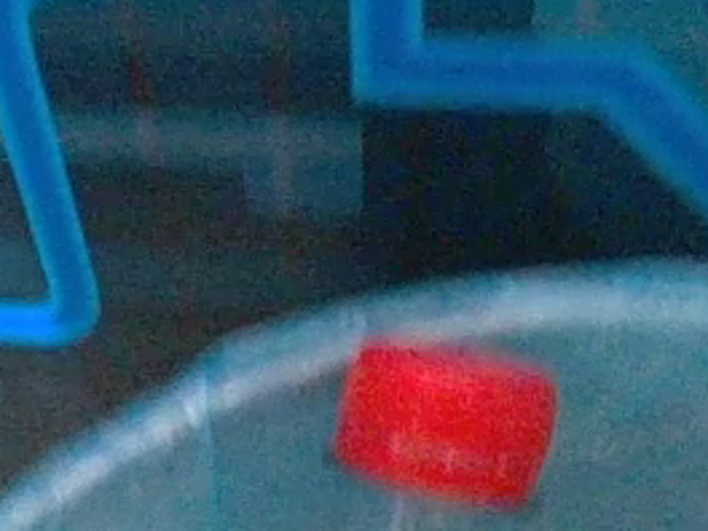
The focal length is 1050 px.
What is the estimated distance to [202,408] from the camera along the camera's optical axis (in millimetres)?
157

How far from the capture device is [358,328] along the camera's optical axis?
6.62 inches

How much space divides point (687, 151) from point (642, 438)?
0.366 feet

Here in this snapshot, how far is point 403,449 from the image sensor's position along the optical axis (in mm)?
151

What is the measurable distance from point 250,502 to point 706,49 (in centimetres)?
16.4

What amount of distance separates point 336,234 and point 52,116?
0.289ft

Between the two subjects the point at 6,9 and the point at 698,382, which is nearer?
the point at 698,382

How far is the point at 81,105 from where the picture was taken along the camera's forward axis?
29.1cm

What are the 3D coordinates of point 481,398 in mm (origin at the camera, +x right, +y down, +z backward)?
(18, 19, -150)

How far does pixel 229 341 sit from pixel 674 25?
0.17 meters

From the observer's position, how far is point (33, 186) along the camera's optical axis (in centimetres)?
31.3

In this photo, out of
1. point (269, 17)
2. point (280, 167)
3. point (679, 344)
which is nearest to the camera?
point (679, 344)

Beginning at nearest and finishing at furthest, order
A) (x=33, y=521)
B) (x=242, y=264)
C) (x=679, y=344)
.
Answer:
(x=33, y=521)
(x=679, y=344)
(x=242, y=264)

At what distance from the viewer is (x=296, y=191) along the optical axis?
30.4 centimetres

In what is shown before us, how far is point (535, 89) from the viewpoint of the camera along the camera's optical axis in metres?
0.27

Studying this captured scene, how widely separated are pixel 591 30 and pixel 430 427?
14.3cm

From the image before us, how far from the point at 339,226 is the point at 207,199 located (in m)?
0.04

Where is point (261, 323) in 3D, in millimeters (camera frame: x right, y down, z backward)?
(-30, 19, -341)

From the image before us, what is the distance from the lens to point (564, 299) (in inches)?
6.81

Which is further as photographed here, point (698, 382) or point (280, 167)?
point (280, 167)

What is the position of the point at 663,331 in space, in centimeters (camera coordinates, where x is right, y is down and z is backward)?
(4.9, 1.1, -17.4)

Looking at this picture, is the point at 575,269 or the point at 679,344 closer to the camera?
the point at 679,344

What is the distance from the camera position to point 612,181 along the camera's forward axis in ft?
0.95
